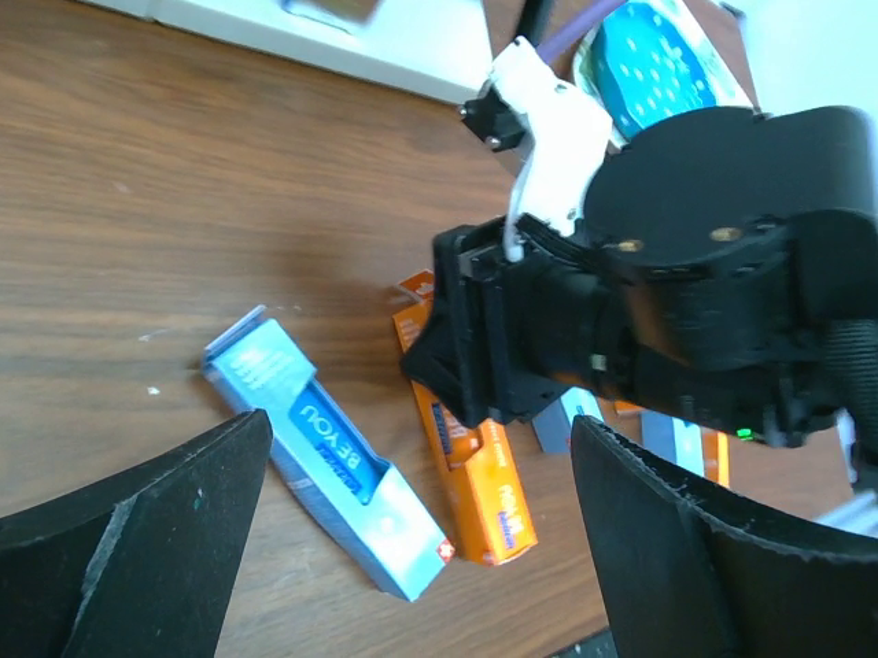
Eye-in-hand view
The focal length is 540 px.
fingertips to the orange carton at (473, 458) along approach axis	73 mm.
fingertips to the light blue carton at (351, 490) along approach axis	41 mm.
the orange carton at (473, 458) left or right of hand	Right.
the light blue carton at (351, 490) left-right offset	Left 40 mm.
